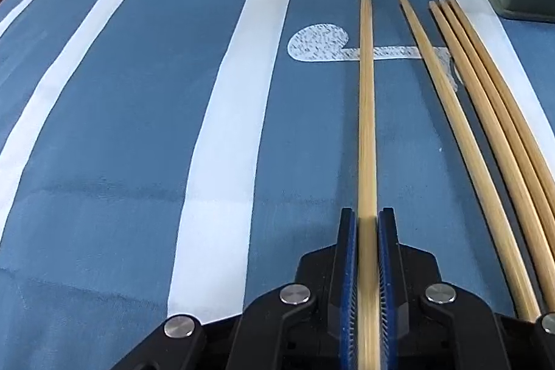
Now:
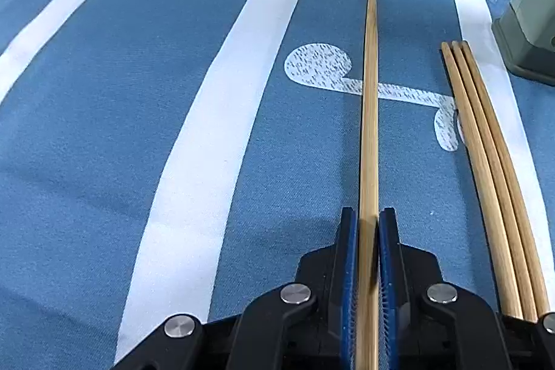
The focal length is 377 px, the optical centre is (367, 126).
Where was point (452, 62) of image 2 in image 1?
[441, 17]
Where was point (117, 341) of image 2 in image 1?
[167, 311]
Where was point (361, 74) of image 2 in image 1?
[358, 43]
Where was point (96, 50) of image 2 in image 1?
[117, 73]
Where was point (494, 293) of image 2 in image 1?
[515, 219]
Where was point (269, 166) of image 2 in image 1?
[285, 135]
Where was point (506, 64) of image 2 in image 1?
[496, 10]
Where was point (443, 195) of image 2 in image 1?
[449, 134]
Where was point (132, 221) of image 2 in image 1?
[170, 203]
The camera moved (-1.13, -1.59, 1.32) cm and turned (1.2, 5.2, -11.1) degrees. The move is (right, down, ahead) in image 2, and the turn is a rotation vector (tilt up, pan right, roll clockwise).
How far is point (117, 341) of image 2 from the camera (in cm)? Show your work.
Match in image 1: (167, 311)
Lens distortion: too large to triangulate
Depth by eye ≈ 8.2 cm
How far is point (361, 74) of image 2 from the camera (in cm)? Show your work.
Match in image 1: (358, 43)
Lens distortion: small
Without the rotation = (358, 43) rotated by (-1.2, -5.2, 11.1) degrees = (339, 47)
Disparity in y = 47 - 74 = -27 px
Pixels from centre = 47 - 126 = -79 px
Depth = (focal length * move down - pixels from centre * move ahead) / disparity = (377 * (-1.59) - (-79) * 1.32) / (-27) = (-599.43 - (-104.28)) / (-27) = -495.15 / (-27) = 18.3 cm
